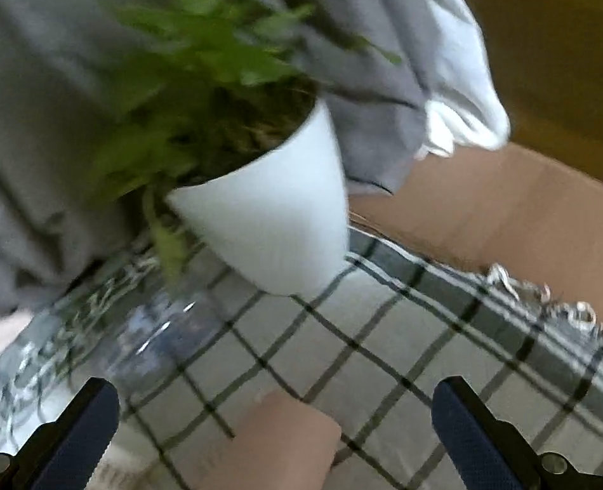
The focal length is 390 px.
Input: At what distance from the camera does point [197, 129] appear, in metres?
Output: 0.255 m
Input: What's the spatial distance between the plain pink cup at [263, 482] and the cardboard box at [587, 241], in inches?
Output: 13.1 in
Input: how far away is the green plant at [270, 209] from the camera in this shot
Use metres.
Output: 0.261 m
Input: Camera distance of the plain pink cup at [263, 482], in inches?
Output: 7.6 in
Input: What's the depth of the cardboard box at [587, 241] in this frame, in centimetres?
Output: 29.0 cm
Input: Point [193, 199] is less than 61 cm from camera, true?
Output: yes
